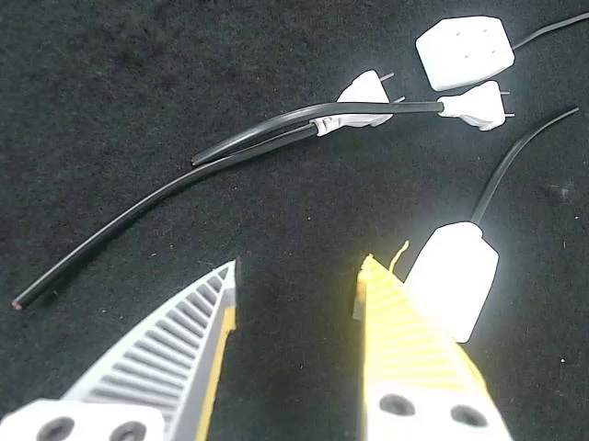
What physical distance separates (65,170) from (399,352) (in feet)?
0.416

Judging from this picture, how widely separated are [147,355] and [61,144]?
9.7cm

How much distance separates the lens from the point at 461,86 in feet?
0.694

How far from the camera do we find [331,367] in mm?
172

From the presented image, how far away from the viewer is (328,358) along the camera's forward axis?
0.172 m

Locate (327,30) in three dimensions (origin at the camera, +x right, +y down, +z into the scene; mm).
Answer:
(20, -86, 196)

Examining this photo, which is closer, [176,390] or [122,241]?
[176,390]

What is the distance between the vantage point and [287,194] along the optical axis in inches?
7.00

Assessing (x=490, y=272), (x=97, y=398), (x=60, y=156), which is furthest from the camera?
(x=490, y=272)

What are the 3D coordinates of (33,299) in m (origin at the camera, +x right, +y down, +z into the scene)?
(-0.082, 0.028, 0.138)

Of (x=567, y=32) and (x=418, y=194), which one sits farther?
(x=567, y=32)

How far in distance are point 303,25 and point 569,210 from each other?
180 millimetres

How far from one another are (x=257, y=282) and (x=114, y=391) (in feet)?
0.299

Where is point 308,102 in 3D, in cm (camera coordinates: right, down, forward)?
(1.1, -5.0, 18.6)

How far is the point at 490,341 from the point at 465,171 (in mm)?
84

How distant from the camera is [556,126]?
0.794 ft

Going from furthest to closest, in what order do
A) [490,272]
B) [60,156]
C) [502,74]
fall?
[502,74] → [490,272] → [60,156]

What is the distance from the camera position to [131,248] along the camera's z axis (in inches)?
6.02

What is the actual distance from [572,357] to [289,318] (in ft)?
0.540

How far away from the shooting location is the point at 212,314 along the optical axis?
10.3cm

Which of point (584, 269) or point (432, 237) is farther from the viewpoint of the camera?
point (584, 269)

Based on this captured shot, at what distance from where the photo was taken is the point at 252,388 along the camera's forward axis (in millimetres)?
160

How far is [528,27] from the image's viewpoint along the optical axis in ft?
0.801
